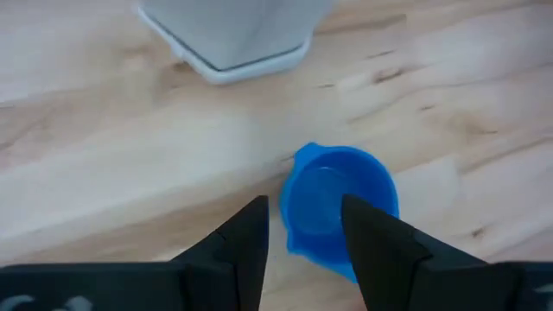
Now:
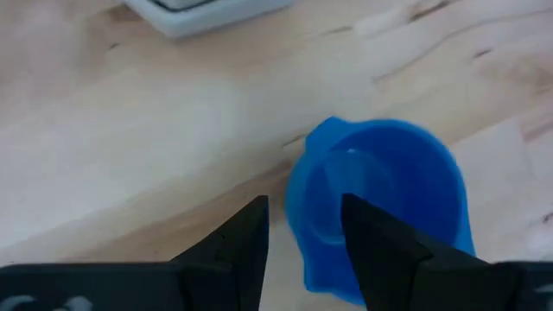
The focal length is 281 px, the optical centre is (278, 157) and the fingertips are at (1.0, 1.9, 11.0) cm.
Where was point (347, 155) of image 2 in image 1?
[322, 170]
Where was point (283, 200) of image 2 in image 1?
[278, 199]
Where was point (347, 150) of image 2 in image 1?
[322, 167]
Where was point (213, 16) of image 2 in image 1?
[243, 74]
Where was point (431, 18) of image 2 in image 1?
[390, 82]
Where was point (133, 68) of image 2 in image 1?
[185, 103]
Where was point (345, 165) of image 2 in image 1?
[320, 177]
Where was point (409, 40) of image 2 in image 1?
[373, 95]
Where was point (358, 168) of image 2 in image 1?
[329, 179]
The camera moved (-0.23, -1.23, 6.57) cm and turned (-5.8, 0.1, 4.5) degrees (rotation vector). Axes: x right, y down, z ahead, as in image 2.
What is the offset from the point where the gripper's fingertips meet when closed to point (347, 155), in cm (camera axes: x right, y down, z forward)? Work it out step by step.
Match in image 1: (322, 170)
Lens distortion: small
With the camera's turn undone = (322, 170) rotated by (5.8, -0.1, -4.5) degrees = (321, 138)
Parallax in x = 321 − 347 = -26 px
Pixels from centre = 321 − 278 = 43 px
Depth = (focal length × move right − pixels from centre × move ahead) ÷ parallax = (281 × (-0.23) − 43 × 6.57) ÷ (-26) = (-64.63 − 282.51) ÷ (-26) = -347.14 ÷ (-26) = 13.4 cm
Right of the camera = (x − centre x) × depth ÷ focal length = (347 − 278) × 13.4 ÷ 281 = 3.3 cm
Down from the camera = (y − centre y) × depth ÷ focal length = (155 − 157) × 13.4 ÷ 281 = -0.1 cm
From the fingertips = (right, down, depth) − fingertips = (3.3, -0.1, 13.4) − (1.0, 1.9, 11.0) = (2.3, -2.0, 2.4) cm
Between the fingers? no
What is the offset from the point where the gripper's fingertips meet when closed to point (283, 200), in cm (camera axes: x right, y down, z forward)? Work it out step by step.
Match in image 1: (278, 199)
Lens distortion: small
With the camera's turn undone = (278, 199) rotated by (5.8, -0.1, -4.5) degrees = (280, 170)
Parallax in y = 170 − 200 = -30 px
Pixels from centre = 170 − 157 = 13 px
Depth = (focal length × move down − pixels from centre × move ahead) ÷ parallax = (281 × (-1.23) − 13 × 6.57) ÷ (-30) = (-345.63 − 85.41) ÷ (-30) = -431.04 ÷ (-30) = 14.4 cm
Right of the camera = (x − centre x) × depth ÷ focal length = (283 − 278) × 14.4 ÷ 281 = 0.3 cm
Down from the camera = (y − centre y) × depth ÷ focal length = (200 − 157) × 14.4 ÷ 281 = 2.2 cm
From the fingertips = (right, down, depth) − fingertips = (0.3, 2.2, 14.4) − (1.0, 1.9, 11.0) = (-0.7, 0.3, 3.4) cm
Between the fingers? no
